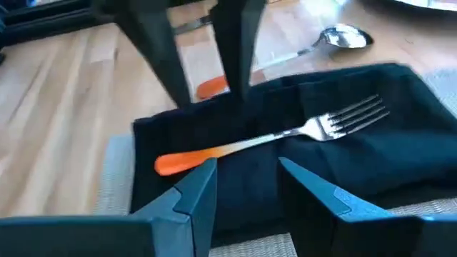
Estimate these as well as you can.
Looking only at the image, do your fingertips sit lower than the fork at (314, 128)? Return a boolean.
true
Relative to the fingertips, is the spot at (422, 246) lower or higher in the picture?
lower
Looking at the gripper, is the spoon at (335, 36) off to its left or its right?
right
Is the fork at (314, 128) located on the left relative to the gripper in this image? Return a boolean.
false
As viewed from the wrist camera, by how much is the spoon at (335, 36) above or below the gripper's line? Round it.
up 0.06 m
